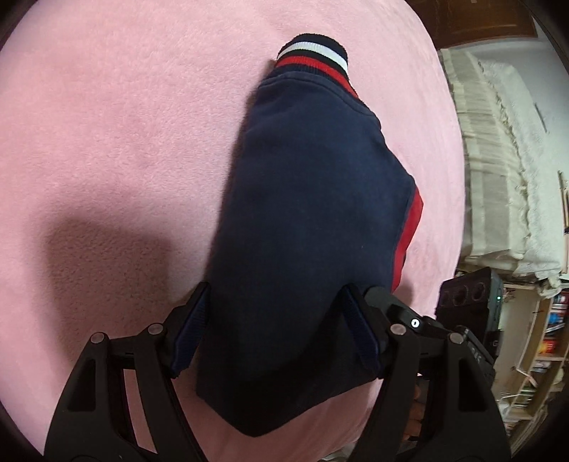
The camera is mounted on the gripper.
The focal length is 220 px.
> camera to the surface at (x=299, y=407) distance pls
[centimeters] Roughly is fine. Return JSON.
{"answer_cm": 10}
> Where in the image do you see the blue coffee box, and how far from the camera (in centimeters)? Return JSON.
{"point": null, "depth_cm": null}
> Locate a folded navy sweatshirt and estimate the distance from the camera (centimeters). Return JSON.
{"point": [306, 213], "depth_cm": 11}
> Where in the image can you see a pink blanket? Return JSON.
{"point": [107, 124]}
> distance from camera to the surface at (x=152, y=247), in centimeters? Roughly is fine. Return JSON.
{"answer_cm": 10}
